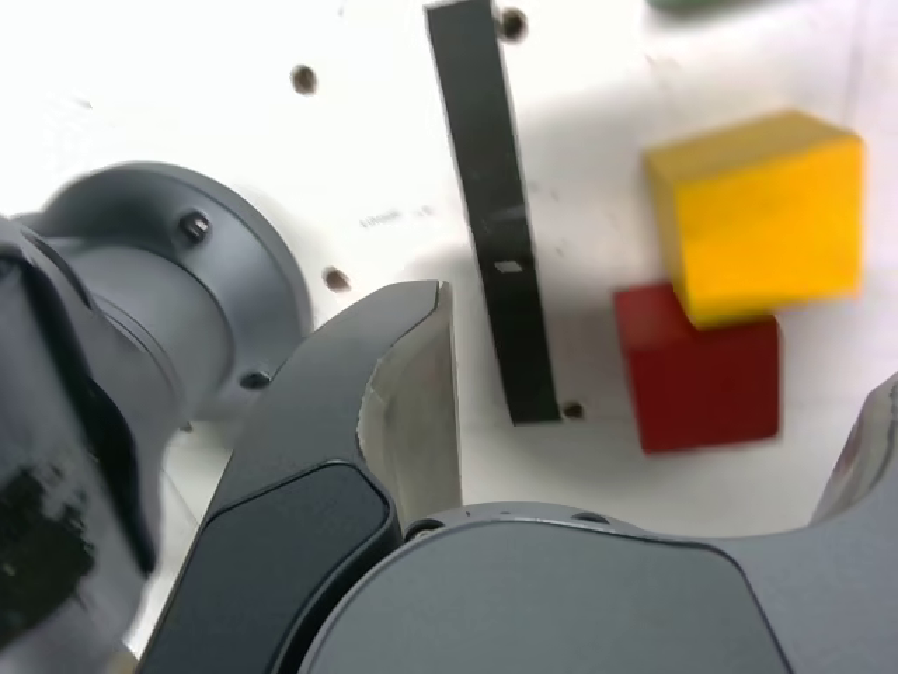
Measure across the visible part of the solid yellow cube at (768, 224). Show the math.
Actual size ≈ 5.1 cm
Opposite edges: (744, 125), (788, 304)
Apparent size = √((788 − 744)² + (304 − 125)²) = 184 px
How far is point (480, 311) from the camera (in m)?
0.198
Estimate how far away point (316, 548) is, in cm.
6.4
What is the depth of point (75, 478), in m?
0.129
